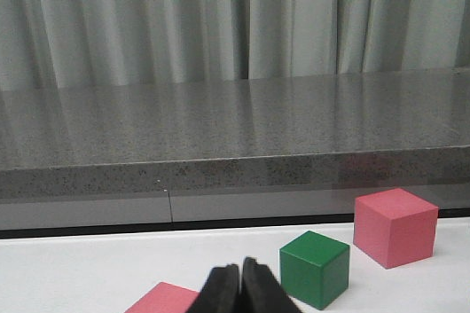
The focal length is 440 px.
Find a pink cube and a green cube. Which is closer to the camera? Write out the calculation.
Pink cube: at (395, 221), depth ≈ 44.1 cm
Green cube: at (314, 261), depth ≈ 39.4 cm
Comparison: 39.4 < 44.1
Closer to the camera: green cube
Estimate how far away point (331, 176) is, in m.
0.534
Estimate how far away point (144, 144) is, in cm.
59.4
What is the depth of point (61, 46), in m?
1.091
